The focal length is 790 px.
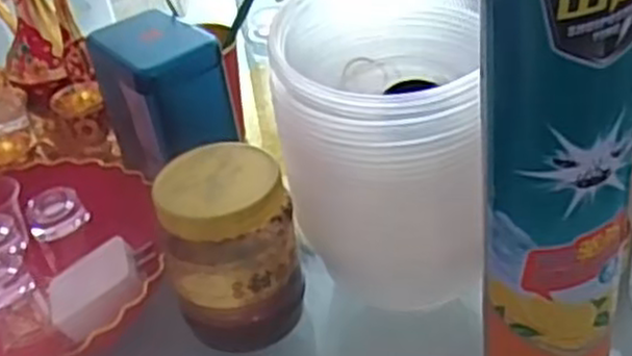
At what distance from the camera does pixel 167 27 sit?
52.8cm

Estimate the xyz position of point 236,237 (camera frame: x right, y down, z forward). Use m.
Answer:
(-0.041, 0.031, 0.414)

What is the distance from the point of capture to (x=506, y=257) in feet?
1.171

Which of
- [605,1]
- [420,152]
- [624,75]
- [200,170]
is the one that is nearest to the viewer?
[605,1]

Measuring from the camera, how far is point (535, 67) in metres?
0.303

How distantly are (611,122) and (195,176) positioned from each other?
8.77 inches

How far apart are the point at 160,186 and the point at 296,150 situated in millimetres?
77

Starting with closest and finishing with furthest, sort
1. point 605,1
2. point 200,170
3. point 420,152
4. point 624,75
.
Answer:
1. point 605,1
2. point 624,75
3. point 420,152
4. point 200,170

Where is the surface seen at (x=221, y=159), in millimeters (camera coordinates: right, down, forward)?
(-53, -10, 446)

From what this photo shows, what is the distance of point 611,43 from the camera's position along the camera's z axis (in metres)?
0.282

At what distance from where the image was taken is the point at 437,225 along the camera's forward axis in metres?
0.413

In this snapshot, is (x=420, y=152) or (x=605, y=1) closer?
(x=605, y=1)

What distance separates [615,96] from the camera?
11.86 inches

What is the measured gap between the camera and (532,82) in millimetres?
307

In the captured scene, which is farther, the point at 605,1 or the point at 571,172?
the point at 571,172

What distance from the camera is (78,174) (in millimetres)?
555

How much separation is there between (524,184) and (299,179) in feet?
0.448

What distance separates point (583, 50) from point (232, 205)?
0.651 feet

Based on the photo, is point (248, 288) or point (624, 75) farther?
point (248, 288)

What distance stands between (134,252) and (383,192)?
17.2 cm

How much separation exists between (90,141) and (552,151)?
0.436 meters

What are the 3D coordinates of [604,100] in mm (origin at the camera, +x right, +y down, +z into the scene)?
(111, -30, 300)

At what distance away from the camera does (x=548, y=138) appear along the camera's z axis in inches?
12.21
